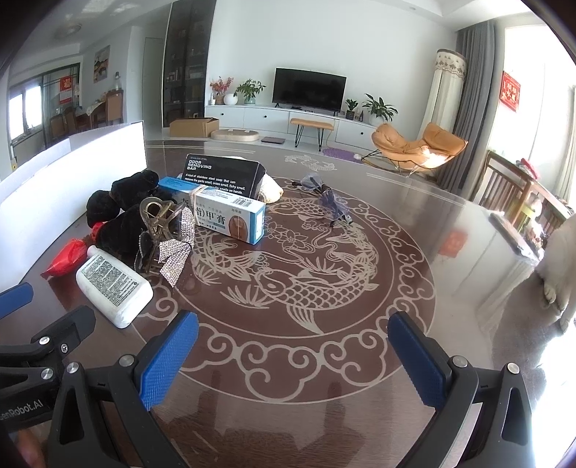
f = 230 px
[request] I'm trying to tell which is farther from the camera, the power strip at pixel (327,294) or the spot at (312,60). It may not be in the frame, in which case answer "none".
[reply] none
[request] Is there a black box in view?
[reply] Yep
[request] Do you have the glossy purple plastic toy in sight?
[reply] Nope
